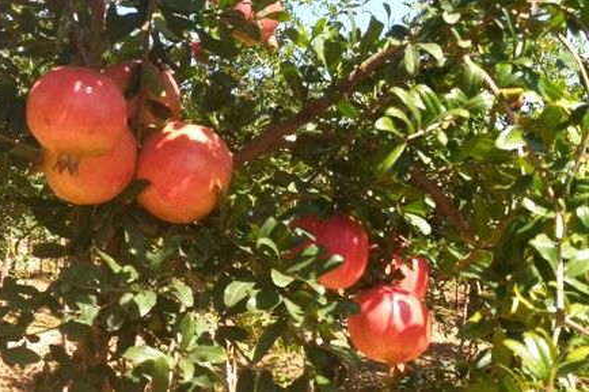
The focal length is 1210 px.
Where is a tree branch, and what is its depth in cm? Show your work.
Position in the image: (311, 109)
Endpoints: (235, 163), (402, 46)
Apparent size = √((402 - 235)² + (163 - 46)²) = 204 px
True size ≈ 18.7 cm
Depth = focal length × true size / apparent size = 1210 × 18.7 / 204 = 110.9 cm
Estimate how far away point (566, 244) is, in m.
0.842
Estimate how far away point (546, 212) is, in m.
0.869
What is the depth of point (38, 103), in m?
0.949
